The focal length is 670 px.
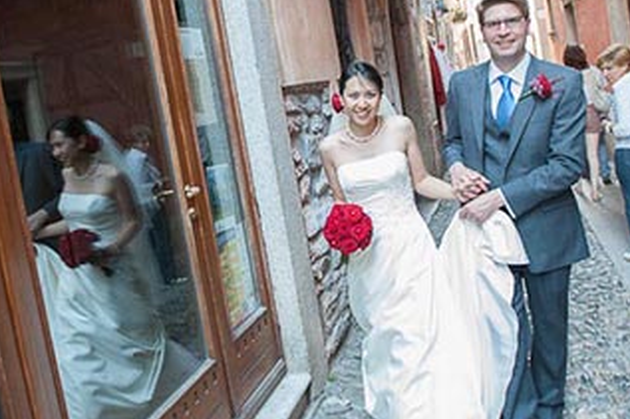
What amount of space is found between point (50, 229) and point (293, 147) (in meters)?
1.62

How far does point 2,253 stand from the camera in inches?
74.5

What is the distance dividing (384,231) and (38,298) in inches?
57.4

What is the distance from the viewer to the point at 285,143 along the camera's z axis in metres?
3.45

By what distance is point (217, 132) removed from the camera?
3315 mm

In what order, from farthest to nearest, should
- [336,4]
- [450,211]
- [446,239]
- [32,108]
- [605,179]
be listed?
[605,179], [450,211], [336,4], [446,239], [32,108]

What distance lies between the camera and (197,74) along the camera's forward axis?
321 centimetres

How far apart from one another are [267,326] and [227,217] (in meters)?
0.59

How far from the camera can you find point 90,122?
8.98 feet

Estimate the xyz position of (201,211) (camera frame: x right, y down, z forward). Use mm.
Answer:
(-521, 5, 3064)

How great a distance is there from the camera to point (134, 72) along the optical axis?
9.48 ft

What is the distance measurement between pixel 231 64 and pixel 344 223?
3.78ft

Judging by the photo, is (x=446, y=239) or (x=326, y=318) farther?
(x=326, y=318)

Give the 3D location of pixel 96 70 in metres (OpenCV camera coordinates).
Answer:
(-0.94, -0.60, 2.79)

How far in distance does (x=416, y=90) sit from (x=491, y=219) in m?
7.68

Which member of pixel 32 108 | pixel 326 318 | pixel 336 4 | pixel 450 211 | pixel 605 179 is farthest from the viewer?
pixel 605 179

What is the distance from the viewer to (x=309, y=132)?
3980mm

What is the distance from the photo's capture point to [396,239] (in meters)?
2.90

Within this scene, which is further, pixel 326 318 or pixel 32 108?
pixel 326 318

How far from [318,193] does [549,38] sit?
1598 cm

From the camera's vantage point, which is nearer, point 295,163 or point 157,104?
point 157,104

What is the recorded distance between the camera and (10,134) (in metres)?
2.04

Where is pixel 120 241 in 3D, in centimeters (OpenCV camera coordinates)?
(-84, 13, 286)
